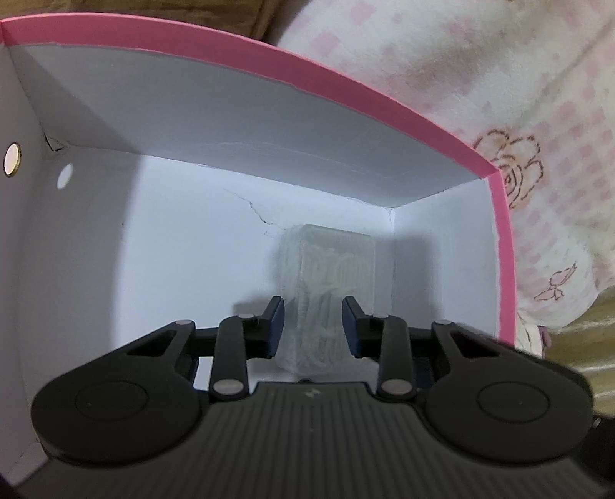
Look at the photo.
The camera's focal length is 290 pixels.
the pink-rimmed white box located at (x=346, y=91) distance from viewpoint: 0.106 meters
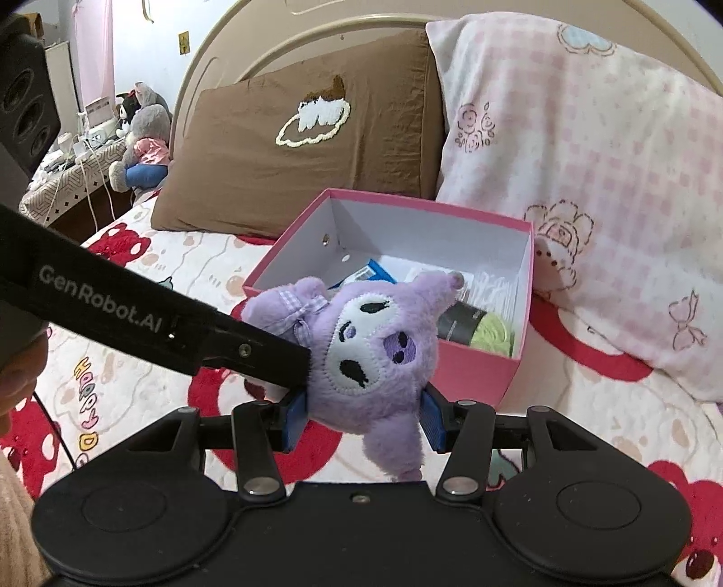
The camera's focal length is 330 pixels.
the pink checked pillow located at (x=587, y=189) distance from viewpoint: 0.316 meters
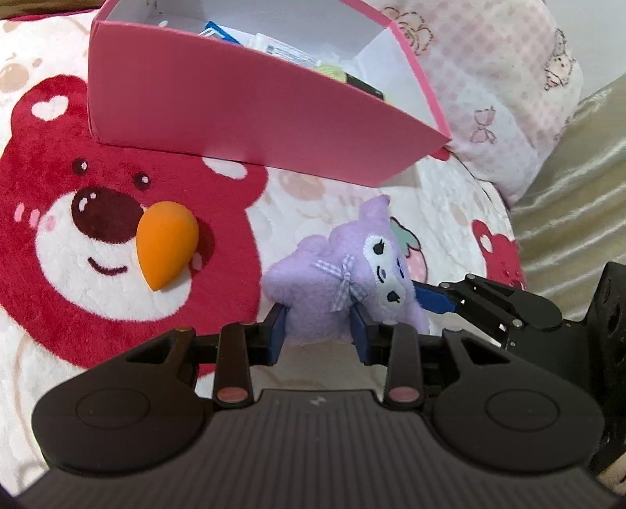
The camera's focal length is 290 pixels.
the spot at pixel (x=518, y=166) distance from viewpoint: 0.461 meters
